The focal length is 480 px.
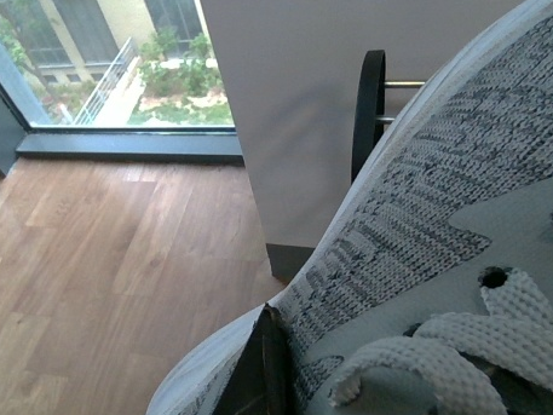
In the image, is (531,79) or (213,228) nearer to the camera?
(531,79)

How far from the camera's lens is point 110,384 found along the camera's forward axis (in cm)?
86.6

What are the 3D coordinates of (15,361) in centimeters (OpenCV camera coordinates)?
(-52.9, 31.1, 92.9)

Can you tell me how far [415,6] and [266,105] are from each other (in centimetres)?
21.0

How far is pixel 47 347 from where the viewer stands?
0.940 meters

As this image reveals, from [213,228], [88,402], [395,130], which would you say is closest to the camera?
[395,130]

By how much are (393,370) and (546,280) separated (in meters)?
0.025

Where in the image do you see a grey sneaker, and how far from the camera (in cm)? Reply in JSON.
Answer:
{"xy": [435, 201], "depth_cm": 8.8}

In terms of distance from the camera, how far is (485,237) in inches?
3.08

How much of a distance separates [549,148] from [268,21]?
1.583 feet

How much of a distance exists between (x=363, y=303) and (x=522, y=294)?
2.5 centimetres

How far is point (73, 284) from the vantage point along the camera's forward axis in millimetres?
1034

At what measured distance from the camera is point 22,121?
129.8 centimetres

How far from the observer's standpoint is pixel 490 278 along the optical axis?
0.245 feet

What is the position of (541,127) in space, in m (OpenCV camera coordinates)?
(0.045, -0.014, 0.086)

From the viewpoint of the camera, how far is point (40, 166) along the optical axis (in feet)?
4.365

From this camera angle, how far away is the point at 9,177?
52.49 inches

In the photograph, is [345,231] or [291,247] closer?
[345,231]
